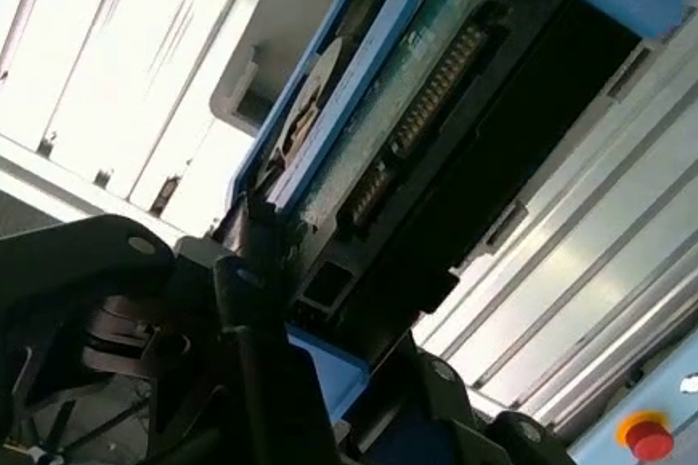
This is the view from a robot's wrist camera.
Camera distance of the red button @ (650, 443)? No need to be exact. 45 cm.
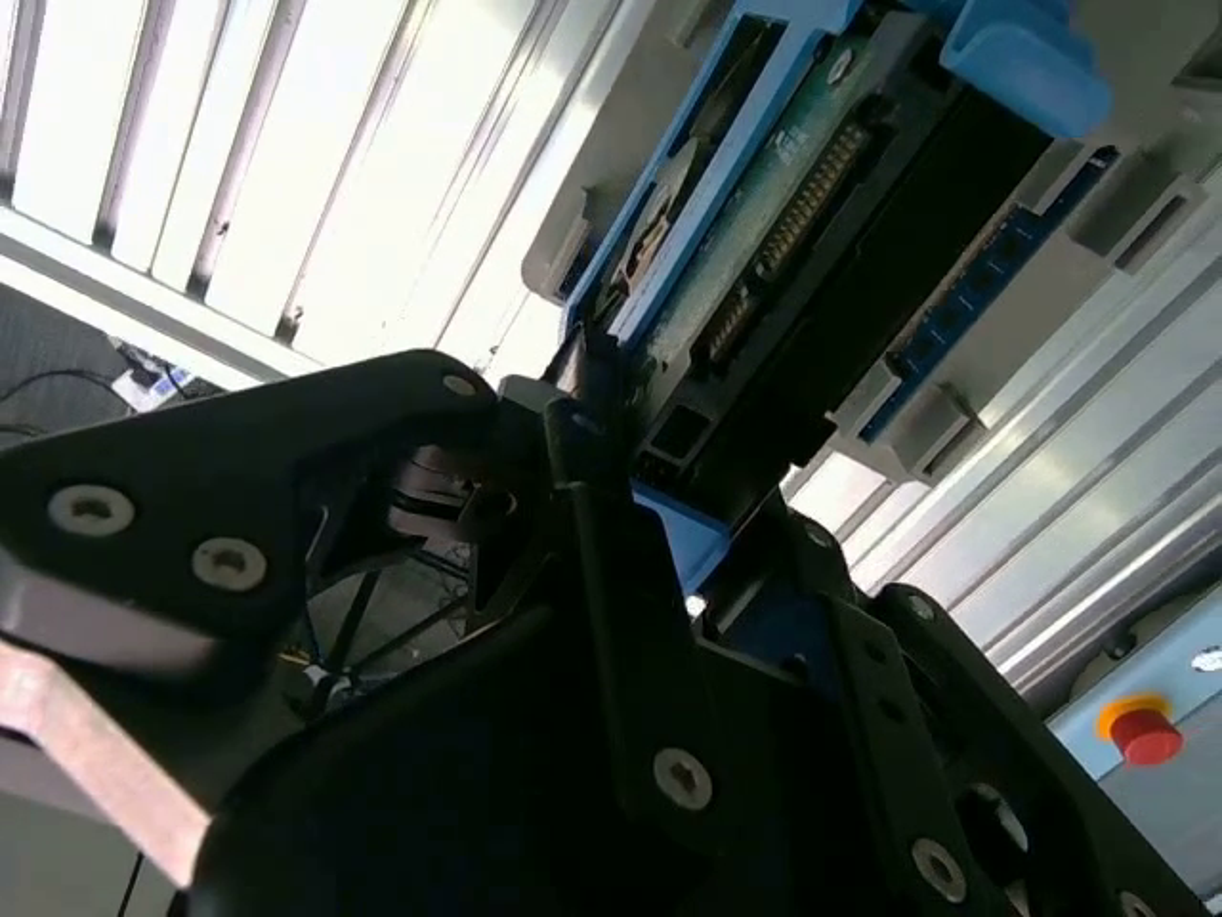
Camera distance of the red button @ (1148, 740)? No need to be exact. 38 cm.
